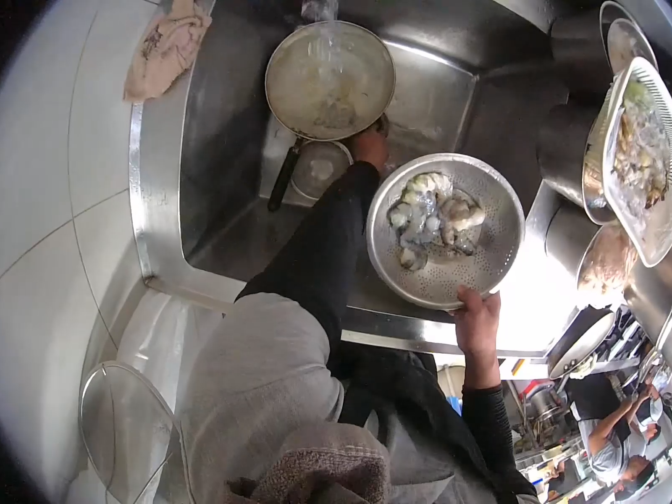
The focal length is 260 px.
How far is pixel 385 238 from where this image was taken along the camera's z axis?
38.9cm

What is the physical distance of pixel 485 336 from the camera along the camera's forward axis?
0.311 metres

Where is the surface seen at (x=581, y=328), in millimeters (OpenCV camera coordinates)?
(596, 190, 394)

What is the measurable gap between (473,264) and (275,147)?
0.560 meters

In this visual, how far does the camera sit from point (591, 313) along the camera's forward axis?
1.200 feet

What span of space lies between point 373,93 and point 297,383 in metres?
0.566

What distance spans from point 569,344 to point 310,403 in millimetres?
692

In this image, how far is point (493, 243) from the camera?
350 mm

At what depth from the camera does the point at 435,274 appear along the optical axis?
15.75 inches

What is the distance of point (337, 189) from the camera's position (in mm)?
446

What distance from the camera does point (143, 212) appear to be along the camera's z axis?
34.1 centimetres

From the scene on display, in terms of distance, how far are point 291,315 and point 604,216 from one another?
0.417 meters

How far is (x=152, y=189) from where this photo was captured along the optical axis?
1.059 feet

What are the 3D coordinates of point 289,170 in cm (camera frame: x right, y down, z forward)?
(-11.0, -18.6, 57.0)

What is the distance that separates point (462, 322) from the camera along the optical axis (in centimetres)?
35.2

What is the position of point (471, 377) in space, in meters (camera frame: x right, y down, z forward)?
(0.209, 0.200, 0.331)
